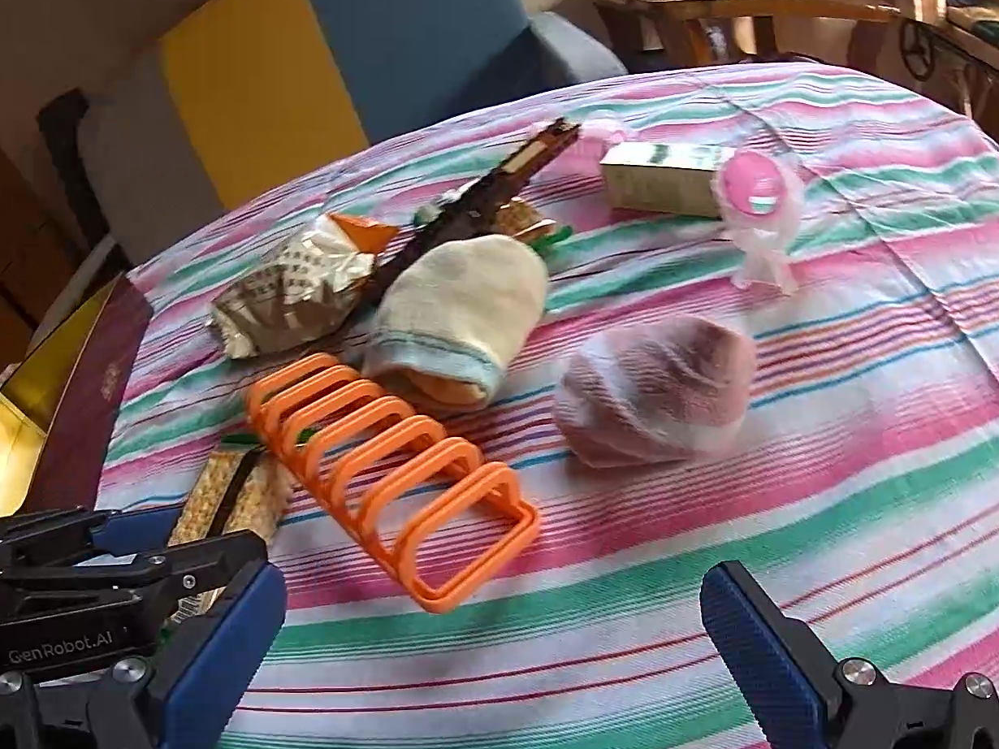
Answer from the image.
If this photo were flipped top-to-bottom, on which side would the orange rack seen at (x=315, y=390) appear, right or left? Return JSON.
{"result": "left"}
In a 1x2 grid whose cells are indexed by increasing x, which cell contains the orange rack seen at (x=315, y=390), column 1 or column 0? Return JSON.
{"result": "column 0"}
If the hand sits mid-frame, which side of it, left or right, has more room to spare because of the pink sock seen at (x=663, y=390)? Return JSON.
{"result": "left"}
